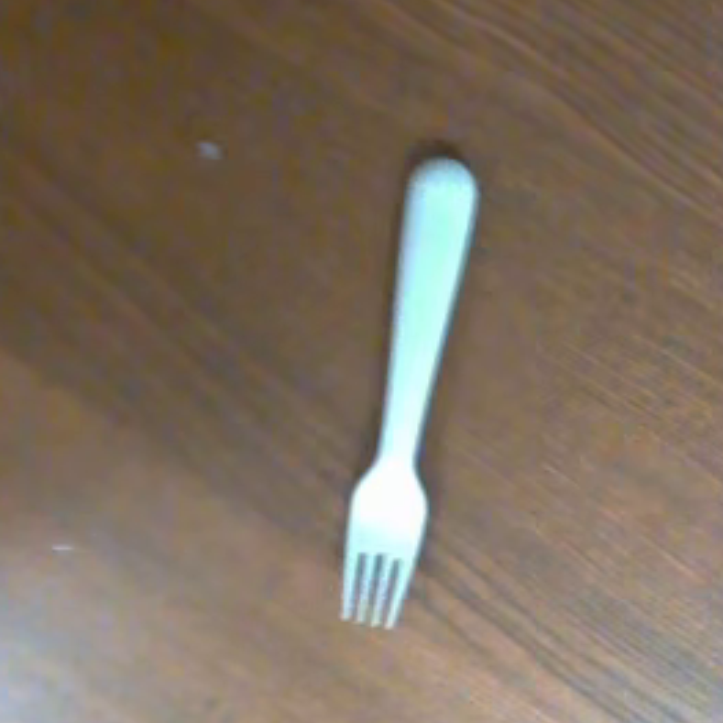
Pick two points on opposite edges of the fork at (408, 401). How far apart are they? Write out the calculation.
Actual span ≈ 16.6 cm
Edges: (369, 621), (451, 162)
Apparent span = sqrt((451 - 369)^2 + (621 - 162)^2) = 466 px
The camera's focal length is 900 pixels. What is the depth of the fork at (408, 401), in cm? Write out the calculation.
Depth = focal length * actual span / apparent span = 900 * 16.6 / 466 = 32.1 cm
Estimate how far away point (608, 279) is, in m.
0.303
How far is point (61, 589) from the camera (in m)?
0.340
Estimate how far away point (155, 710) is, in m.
0.340
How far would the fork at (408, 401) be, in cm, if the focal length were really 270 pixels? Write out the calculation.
Depth = focal length * actual span / apparent span = 270 * 16.6 / 466 = 9.6 cm
